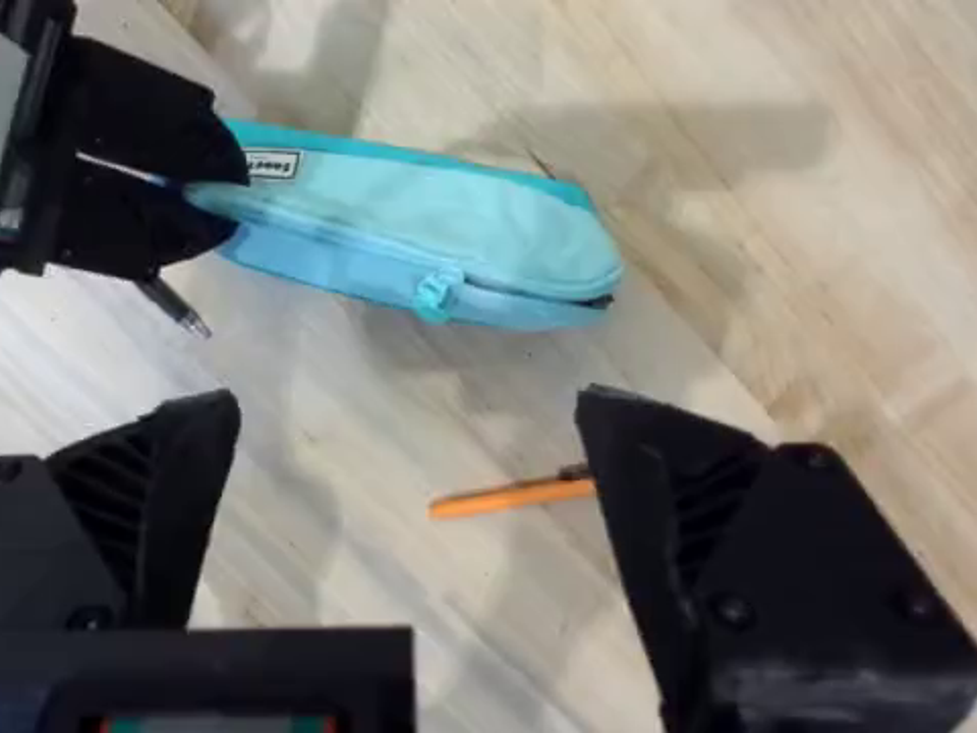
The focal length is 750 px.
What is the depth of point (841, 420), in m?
0.420
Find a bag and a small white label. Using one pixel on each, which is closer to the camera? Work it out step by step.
Bag: at (458, 241), depth ~ 34.0 cm
Small white label: at (273, 163), depth ~ 37.5 cm
Comparison: 34.0 < 37.5
Answer: bag
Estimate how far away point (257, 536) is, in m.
0.488
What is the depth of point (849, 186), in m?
0.386
